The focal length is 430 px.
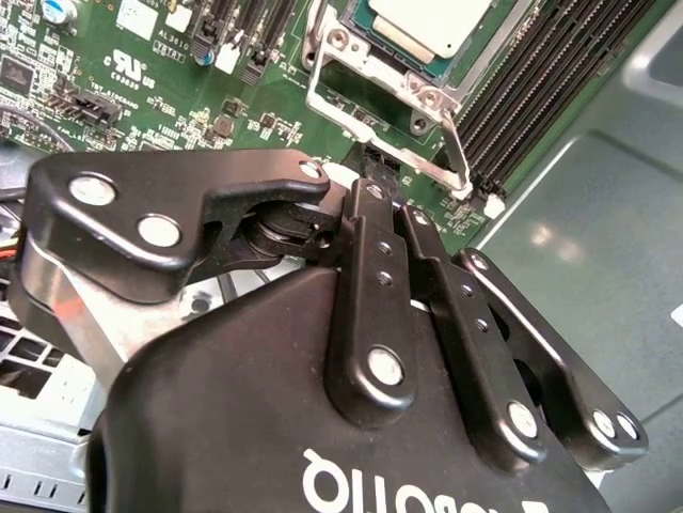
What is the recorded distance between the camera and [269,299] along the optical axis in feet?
0.26

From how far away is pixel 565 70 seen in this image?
7.12 inches

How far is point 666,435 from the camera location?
0.12 metres

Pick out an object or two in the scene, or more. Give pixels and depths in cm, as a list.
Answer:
- cpu cover (374, 73): 17.2 cm
- motherboard (183, 107): 18.0 cm

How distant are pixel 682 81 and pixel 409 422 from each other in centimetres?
17.7

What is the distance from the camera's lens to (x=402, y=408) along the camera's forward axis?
66 millimetres

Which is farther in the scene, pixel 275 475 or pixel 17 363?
pixel 17 363

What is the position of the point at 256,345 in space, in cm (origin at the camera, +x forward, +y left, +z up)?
(6.9, 1.3, -1.5)

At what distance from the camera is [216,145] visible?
0.19 meters

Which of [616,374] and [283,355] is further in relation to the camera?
[616,374]

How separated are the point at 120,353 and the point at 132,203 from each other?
26 millimetres

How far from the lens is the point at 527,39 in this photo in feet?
0.57

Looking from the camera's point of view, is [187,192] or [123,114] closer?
[187,192]

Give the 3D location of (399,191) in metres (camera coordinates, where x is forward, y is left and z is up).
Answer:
(0.150, -0.021, 0.022)

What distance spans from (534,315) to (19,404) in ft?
0.63

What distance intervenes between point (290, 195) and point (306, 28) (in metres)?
0.09

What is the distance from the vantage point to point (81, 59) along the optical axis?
0.17 meters

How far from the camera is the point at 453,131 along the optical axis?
186mm
